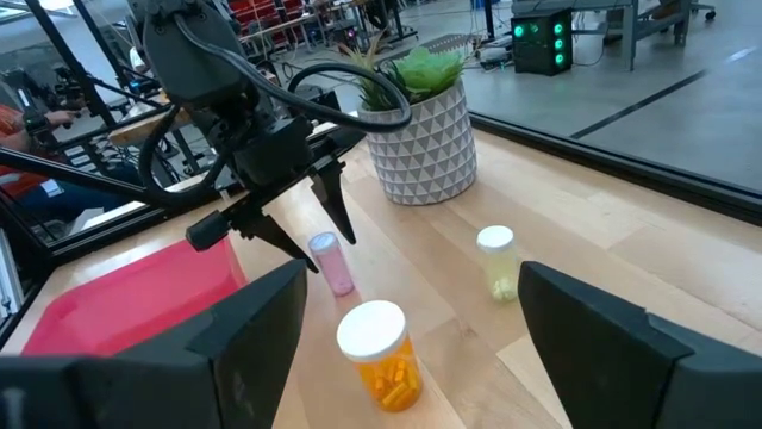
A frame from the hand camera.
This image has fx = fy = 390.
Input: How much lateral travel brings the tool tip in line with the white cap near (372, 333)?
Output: 15 millimeters to the left
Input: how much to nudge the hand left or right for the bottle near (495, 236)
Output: 79 millimeters to the right
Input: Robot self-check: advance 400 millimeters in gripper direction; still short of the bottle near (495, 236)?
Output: nope
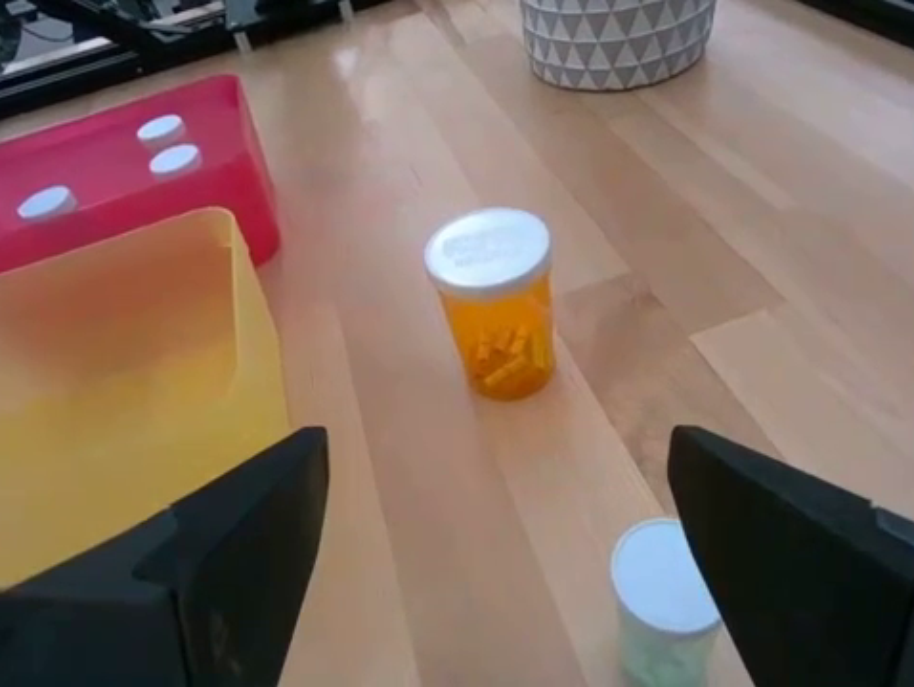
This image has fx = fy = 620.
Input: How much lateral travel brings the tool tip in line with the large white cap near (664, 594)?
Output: 35 millimeters to the right
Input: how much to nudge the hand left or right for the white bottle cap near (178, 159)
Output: 154 millimeters to the left
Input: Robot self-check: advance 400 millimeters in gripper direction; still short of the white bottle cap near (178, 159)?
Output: nope
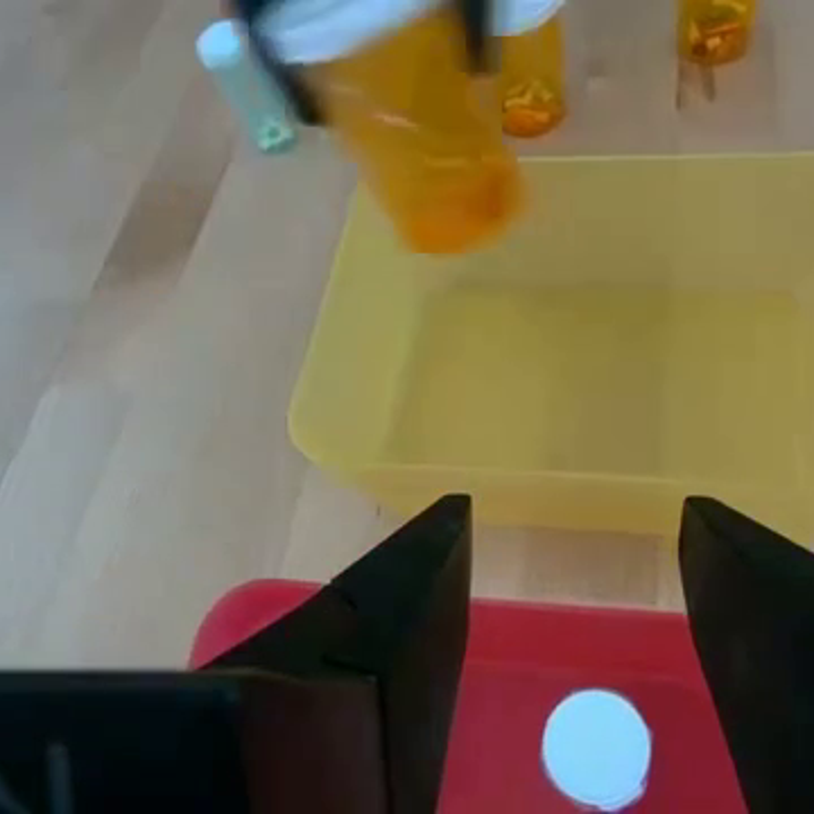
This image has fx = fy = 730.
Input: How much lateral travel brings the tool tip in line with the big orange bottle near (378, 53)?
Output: 39 millimeters to the left
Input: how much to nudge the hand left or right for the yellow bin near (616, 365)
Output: 33 millimeters to the right
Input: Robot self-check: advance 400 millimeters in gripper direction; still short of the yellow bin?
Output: nope
